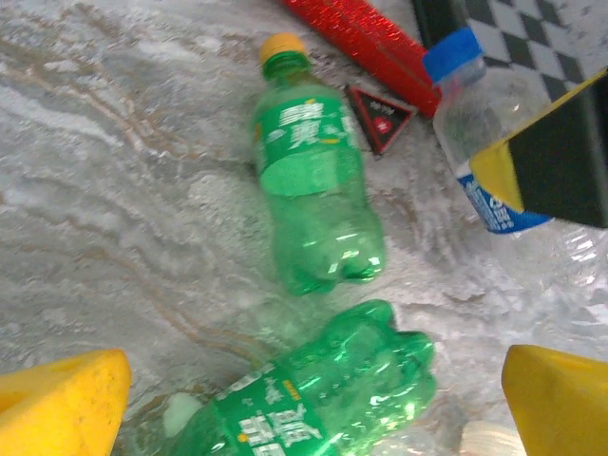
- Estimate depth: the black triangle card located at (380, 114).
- 29.5 cm from the camera.
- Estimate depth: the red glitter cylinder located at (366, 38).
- 28.3 cm from the camera.
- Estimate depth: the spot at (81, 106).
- 21.0 cm from the camera.
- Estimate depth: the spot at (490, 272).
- 29.6 cm from the camera.
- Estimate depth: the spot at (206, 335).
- 19.6 cm from the camera.
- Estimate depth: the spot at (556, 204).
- 16.5 cm from the camera.
